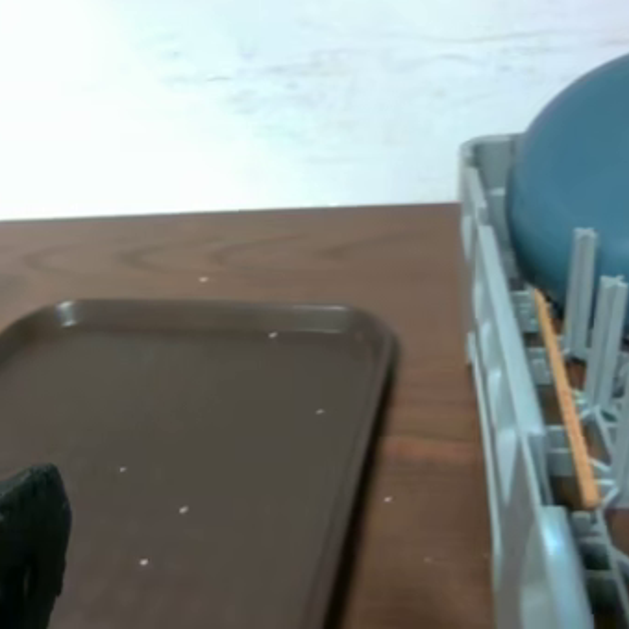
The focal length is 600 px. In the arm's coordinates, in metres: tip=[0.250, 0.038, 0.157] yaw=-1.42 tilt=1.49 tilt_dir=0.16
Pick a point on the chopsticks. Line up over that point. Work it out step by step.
Chopsticks: pixel (565, 407)
Where the gripper would land: below the picture
Gap right in the picture ≈ 0.094 m
Gap up in the picture ≈ 0.178 m
Picture right, in the arm's axes = (cos(yaw), sin(yaw)) = (cos(-1.42), sin(-1.42)) = (0.150, -0.989)
Picture up, in the arm's axes = (-sin(yaw), cos(yaw)) = (0.989, 0.150)
Move = gap right × picture right + gap up × picture up = 0.094 × (0.150, -0.989) + 0.178 × (0.989, 0.150) = (0.190, -0.066) m
Goal = tip + move = (0.250, 0.038) + (0.190, -0.066) = (0.440, -0.028) m
Length of the move = √(0.190² + (-0.066)²) = 0.201 m
Lined up already (within 0.02 m)? 0.201 ≥ 0.02, so no
